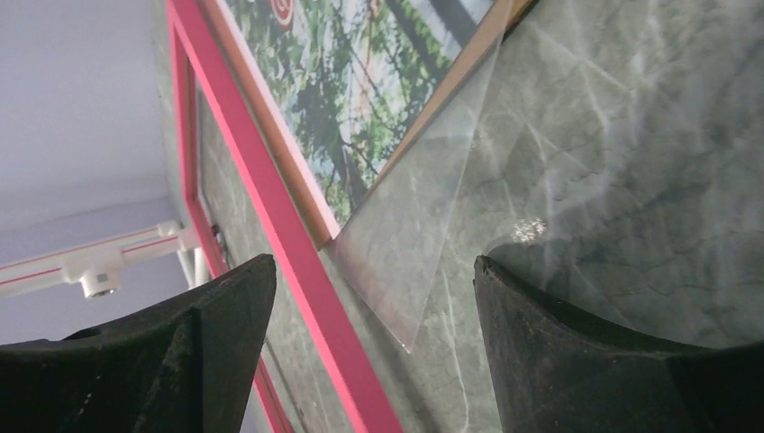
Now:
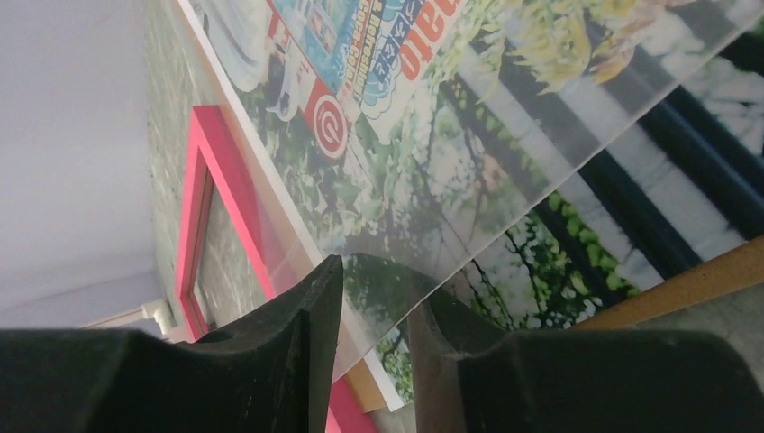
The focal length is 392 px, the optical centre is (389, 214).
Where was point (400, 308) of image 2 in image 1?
[333, 143]
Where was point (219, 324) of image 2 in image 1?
[220, 224]
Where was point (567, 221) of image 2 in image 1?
[415, 24]
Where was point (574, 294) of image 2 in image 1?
[422, 81]
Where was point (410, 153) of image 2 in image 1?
[330, 3]
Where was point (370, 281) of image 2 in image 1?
[314, 128]
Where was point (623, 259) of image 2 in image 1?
[443, 41]
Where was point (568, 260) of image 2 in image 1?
[417, 55]
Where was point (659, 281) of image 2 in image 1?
[459, 50]
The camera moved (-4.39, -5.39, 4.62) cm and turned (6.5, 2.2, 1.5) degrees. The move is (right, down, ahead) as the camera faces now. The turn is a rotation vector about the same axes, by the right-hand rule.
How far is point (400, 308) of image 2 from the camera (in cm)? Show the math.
Same point in image 1: (333, 143)
Lens distortion: small
Without the rotation = (333, 143) rotated by (-6.5, -2.2, -1.5) degrees = (317, 190)
Shift in y = 190 - 308 = -118 px
Pixels from centre = 190 - 214 = -24 px
Depth = (focal length · move down - pixels from centre · move ahead) / shift = (392 · (-5.39) - (-24) · 4.62) / (-118) = (-2112.88 - (-110.88)) / (-118) = -2002 / (-118) = 17.0 cm
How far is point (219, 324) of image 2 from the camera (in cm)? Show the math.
Same point in image 1: (220, 224)
Lens distortion: small
Without the rotation = (220, 224) rotated by (-6.5, -2.2, -1.5) degrees = (201, 274)
Shift in y = 274 - 324 = -50 px
Pixels from centre = 274 - 214 = 60 px
Depth = (focal length · move down - pixels from centre · move ahead) / shift = (392 · (-5.39) - 60 · 4.62) / (-50) = (-2112.88 - 277.2) / (-50) = -2390.08 / (-50) = 47.8 cm
